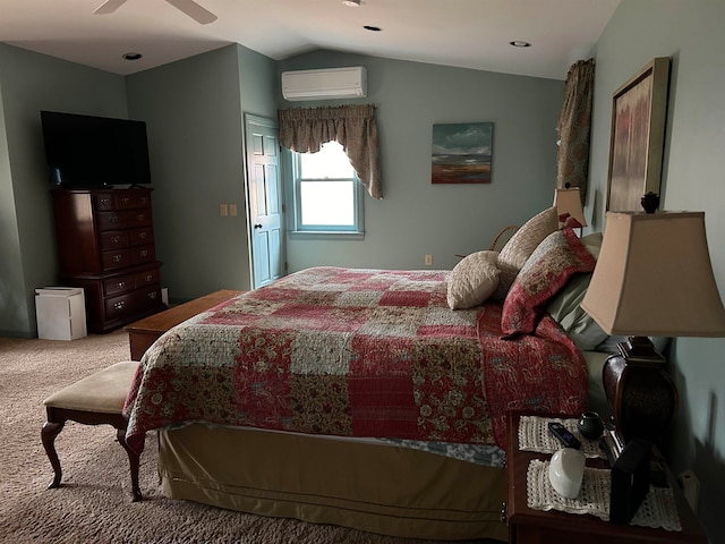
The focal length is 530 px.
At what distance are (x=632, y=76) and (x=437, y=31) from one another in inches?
79.5

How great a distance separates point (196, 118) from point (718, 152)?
192 inches

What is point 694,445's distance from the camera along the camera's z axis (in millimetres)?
1489

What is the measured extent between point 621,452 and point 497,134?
453 cm

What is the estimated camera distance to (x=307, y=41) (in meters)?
5.20

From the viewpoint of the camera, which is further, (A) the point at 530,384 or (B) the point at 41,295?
(B) the point at 41,295

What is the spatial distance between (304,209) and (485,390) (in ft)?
15.0

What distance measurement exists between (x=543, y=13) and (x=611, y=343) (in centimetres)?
227

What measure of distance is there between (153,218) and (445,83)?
338 cm

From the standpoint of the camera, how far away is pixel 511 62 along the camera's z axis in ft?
15.6

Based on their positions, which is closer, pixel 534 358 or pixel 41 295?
pixel 534 358

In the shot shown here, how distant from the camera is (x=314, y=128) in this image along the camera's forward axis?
5746 millimetres

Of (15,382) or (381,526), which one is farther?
(15,382)

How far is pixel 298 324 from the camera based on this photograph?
2.25m

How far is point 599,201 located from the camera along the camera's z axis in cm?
334

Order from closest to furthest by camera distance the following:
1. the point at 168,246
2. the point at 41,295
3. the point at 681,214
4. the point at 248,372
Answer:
the point at 681,214
the point at 248,372
the point at 41,295
the point at 168,246

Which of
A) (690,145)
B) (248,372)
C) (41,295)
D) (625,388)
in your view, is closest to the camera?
(625,388)

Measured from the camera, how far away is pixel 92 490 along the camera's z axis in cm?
236

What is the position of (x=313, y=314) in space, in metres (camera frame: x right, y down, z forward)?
(-0.23, 0.20, 2.44)

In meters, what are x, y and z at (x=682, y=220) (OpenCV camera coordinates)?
(0.68, -0.11, 1.12)

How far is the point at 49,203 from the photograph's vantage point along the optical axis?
15.4ft

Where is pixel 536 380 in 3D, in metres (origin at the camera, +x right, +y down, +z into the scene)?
(0.60, 0.37, 1.81)

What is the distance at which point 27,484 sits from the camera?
2.42 m
